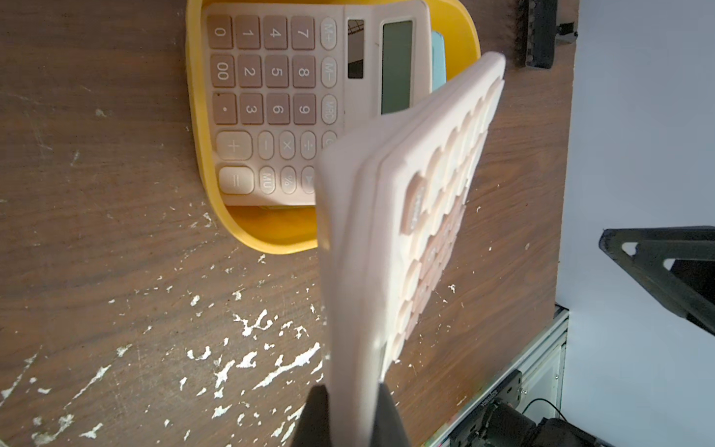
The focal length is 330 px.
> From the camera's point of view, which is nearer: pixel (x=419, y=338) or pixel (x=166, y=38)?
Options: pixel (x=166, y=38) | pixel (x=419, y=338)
pixel (x=166, y=38)
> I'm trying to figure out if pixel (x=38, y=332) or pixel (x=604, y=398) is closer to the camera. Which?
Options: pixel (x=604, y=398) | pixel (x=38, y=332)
pixel (x=38, y=332)
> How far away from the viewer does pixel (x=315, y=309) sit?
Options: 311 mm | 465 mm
311 mm
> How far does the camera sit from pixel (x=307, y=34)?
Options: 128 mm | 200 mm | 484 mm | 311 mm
200 mm
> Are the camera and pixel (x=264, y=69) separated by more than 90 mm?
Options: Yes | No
Yes
